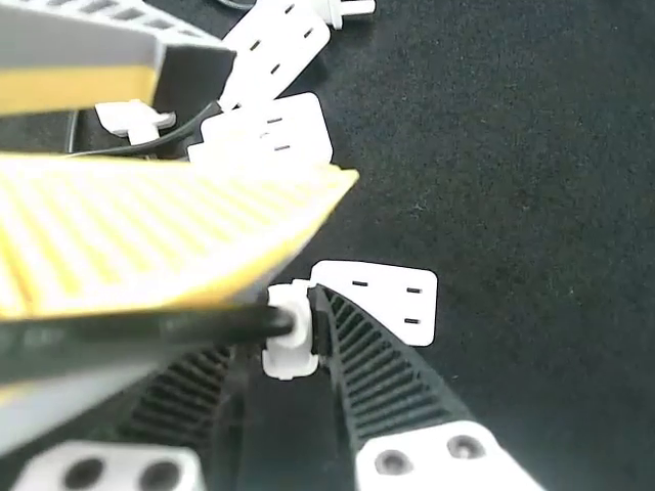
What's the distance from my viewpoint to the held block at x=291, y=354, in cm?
It's 12.2 cm away.
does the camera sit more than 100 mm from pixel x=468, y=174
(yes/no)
yes
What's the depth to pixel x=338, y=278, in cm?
Maybe 17.9 cm.
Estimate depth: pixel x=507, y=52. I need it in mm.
Depth: 220 mm.
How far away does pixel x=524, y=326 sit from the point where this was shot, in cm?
19.8 cm.
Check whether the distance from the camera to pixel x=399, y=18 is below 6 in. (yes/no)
no
